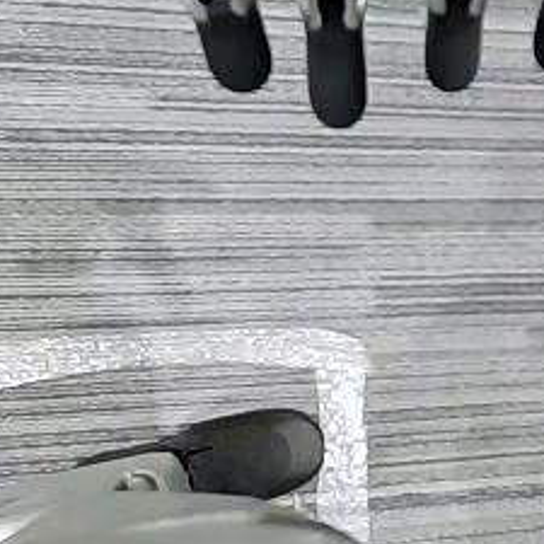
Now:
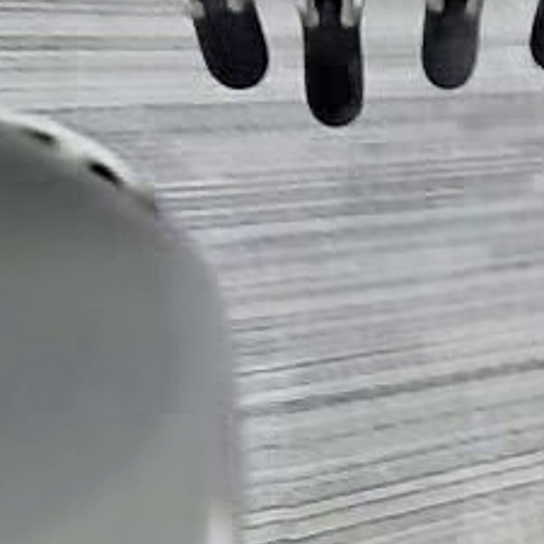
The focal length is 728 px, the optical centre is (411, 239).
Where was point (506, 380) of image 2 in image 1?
out of view
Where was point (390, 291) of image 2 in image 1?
out of view
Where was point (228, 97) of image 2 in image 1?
out of view
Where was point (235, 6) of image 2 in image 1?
on the gripper
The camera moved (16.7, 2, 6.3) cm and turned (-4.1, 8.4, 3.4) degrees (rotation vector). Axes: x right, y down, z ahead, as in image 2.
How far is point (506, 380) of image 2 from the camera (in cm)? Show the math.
Match in image 1: out of view, so can't triangulate
Depth by eye ~ 64.9 cm
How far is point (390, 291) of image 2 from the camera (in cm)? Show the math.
Match in image 1: out of view, so can't triangulate
Depth by eye ~ 61.5 cm
